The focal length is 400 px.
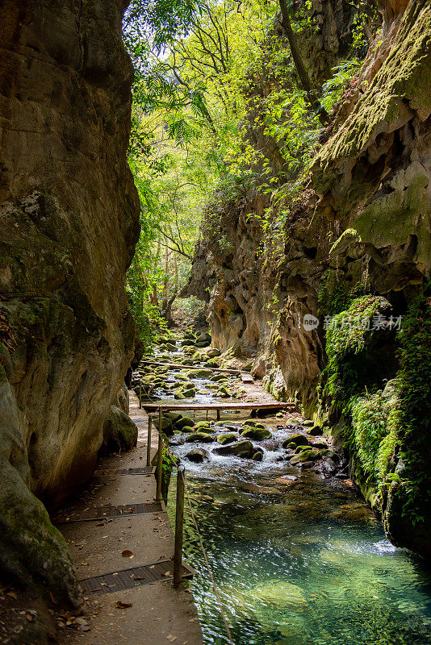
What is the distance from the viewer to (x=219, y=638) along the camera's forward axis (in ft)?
14.8

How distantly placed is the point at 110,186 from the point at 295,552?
7.31m

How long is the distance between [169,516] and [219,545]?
129cm

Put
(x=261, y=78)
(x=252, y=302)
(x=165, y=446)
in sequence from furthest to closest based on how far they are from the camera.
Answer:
1. (x=252, y=302)
2. (x=261, y=78)
3. (x=165, y=446)

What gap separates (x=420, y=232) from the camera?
655 centimetres

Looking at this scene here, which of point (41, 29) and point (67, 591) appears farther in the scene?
point (41, 29)

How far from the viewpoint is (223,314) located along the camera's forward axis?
29.1 m

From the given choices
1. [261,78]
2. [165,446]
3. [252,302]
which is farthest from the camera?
[252,302]

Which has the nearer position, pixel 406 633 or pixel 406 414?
pixel 406 633

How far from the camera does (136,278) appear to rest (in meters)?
14.5

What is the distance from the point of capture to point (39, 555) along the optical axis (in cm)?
347

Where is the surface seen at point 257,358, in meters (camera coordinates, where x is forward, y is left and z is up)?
(22.67, -2.40, -2.03)

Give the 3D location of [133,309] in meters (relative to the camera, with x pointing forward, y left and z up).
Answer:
(14.34, 2.93, 0.48)

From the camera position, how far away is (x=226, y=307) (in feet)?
92.5

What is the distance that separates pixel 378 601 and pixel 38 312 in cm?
564

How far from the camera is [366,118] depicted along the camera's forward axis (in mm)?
7242

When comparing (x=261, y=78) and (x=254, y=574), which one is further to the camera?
(x=261, y=78)

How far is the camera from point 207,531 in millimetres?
7051

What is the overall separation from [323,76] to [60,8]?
1257 cm

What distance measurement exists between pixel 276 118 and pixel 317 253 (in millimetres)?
6391

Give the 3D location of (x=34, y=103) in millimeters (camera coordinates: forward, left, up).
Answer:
(5684, 2569, 3107)

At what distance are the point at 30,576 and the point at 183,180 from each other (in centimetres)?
2766

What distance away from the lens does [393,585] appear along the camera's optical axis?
5457 mm
